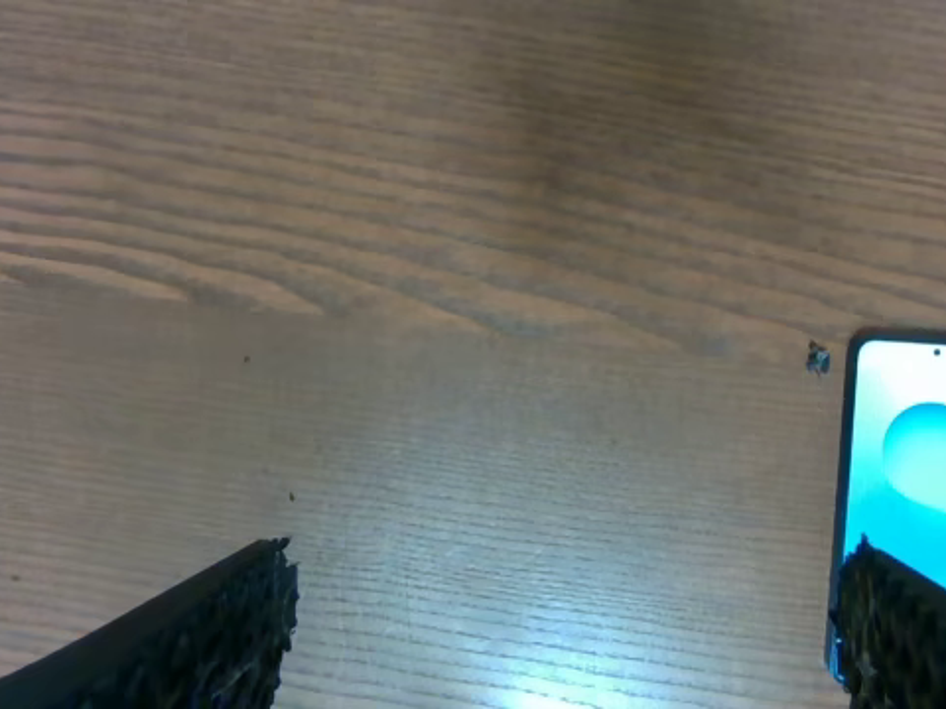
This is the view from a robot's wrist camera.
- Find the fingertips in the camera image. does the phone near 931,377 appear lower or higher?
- higher
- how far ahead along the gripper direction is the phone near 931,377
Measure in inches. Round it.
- 7 inches
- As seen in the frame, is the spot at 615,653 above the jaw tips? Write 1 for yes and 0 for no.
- 0
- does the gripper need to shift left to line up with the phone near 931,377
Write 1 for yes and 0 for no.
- 0
